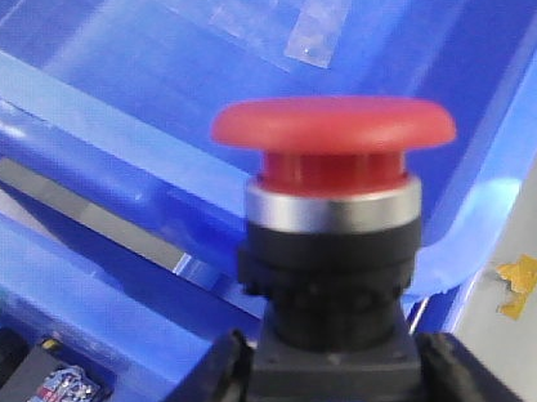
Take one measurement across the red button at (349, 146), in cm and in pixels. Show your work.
Physical size ≈ 2.9 cm
Endpoints: (237, 146), (430, 146)
Size in pixels = 430 - 237 = 193 px
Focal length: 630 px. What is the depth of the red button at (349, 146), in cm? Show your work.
Depth = focal length × physical size / size in pixels = 630 × 2.9 / 193 = 9.5 cm
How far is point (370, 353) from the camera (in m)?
0.107
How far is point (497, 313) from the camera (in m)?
1.302
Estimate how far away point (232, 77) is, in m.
0.430
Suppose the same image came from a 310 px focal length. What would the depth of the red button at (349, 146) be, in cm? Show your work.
Depth = focal length × physical size / size in pixels = 310 × 2.9 / 193 = 4.7 cm
